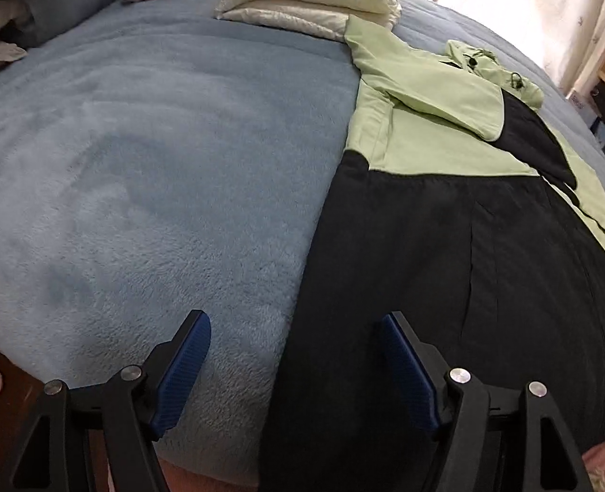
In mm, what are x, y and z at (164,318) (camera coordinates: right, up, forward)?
(-64, -34, 122)

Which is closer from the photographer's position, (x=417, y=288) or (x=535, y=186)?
(x=417, y=288)

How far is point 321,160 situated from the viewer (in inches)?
8.02

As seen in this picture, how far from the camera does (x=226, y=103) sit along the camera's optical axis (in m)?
0.222

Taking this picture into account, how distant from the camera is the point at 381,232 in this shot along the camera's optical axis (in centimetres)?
15.9

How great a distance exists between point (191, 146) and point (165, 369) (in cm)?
15.8

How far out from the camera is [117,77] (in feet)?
0.737

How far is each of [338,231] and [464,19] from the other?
4.166 feet

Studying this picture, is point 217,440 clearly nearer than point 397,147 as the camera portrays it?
Yes

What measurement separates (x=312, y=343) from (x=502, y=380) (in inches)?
4.40

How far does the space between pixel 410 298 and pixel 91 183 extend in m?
0.200

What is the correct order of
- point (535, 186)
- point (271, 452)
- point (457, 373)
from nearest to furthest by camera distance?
point (457, 373) → point (271, 452) → point (535, 186)

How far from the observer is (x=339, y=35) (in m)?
0.351

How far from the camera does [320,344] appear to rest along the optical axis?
0.123 meters

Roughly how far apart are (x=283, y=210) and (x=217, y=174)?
0.163ft

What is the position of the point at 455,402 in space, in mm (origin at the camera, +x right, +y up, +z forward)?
(42, -43, 64)

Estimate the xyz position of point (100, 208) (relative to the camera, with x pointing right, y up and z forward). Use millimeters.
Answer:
(-117, 22, 140)

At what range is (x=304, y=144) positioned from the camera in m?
0.210

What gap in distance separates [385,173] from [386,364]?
0.397 feet

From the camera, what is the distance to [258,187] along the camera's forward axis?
0.177 metres

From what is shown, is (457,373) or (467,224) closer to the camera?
(457,373)

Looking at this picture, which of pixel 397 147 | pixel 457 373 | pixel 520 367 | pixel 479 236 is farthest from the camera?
pixel 397 147

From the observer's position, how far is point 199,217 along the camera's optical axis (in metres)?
0.156
